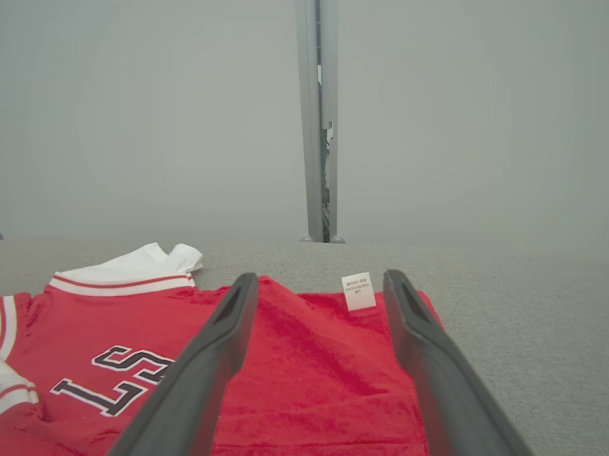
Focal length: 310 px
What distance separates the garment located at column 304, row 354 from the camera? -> about 9.1 inches
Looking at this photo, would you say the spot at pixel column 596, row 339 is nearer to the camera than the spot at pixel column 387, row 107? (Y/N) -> Y
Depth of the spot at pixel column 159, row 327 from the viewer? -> about 10.4 inches
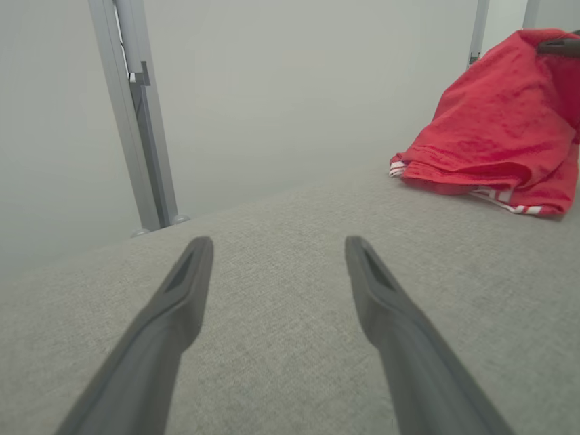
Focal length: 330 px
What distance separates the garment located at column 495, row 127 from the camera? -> about 12.5 inches
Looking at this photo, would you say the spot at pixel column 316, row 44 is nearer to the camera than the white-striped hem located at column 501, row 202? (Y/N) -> N
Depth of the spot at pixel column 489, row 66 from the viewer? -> about 13.1 inches
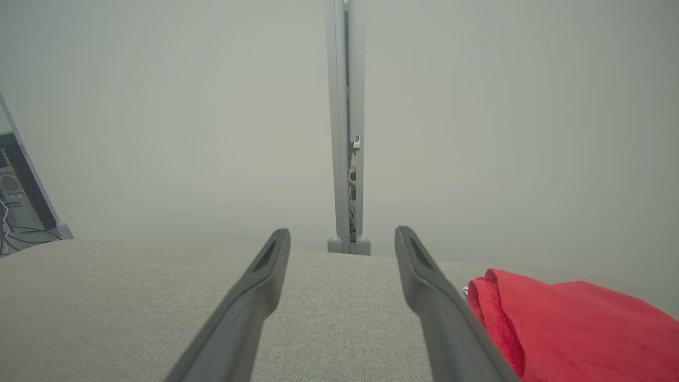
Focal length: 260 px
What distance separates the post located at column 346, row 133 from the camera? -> about 22.8 inches
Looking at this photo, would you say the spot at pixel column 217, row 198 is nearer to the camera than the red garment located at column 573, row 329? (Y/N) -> N
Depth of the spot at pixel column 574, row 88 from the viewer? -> about 17.6 inches
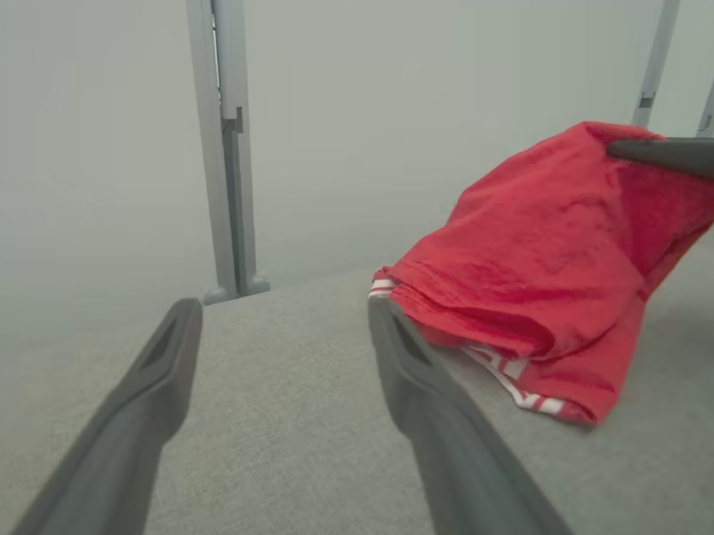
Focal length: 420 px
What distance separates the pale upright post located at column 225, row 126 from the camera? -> about 21.9 inches
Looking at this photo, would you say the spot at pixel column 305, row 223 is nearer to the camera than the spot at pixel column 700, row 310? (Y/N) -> N
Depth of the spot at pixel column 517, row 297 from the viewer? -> about 10.8 inches
